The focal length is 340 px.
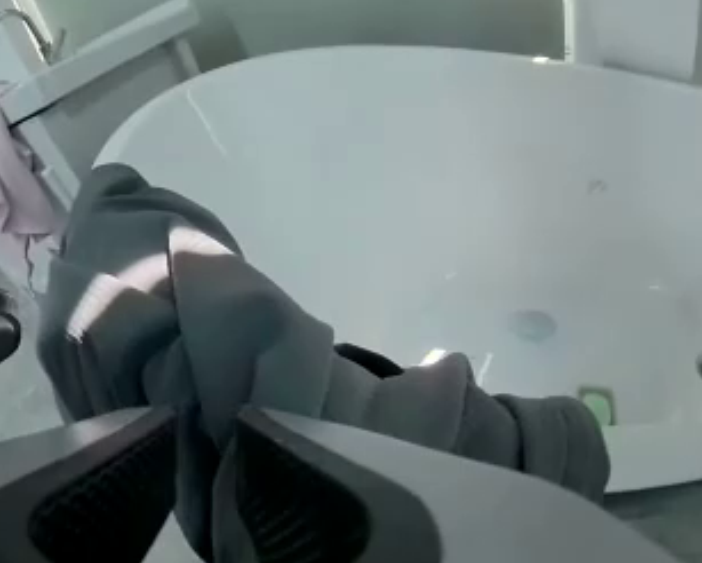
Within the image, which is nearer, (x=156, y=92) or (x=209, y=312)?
(x=209, y=312)

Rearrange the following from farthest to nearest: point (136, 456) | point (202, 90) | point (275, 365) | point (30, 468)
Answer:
point (202, 90) → point (275, 365) → point (136, 456) → point (30, 468)

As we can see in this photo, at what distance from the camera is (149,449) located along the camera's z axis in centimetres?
7.9

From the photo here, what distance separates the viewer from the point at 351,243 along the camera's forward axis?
2.193 feet

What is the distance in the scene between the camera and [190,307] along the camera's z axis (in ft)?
0.505

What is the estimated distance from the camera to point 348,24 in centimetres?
71.1

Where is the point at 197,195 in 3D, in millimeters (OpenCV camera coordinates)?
(-195, -113, 412)

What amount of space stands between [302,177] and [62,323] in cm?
48.3

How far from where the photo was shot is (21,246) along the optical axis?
0.410 metres

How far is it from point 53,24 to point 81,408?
1354 mm

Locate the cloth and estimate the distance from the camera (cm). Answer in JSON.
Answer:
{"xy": [158, 287], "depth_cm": 16.0}

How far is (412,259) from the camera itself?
734 millimetres

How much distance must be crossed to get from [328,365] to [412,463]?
8.2 cm

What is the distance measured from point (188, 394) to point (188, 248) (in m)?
0.083

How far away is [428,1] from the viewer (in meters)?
0.658

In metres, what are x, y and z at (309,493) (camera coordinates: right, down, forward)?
(-0.007, 0.052, 0.080)

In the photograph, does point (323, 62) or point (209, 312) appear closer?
point (209, 312)

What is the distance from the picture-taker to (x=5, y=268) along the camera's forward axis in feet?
2.726
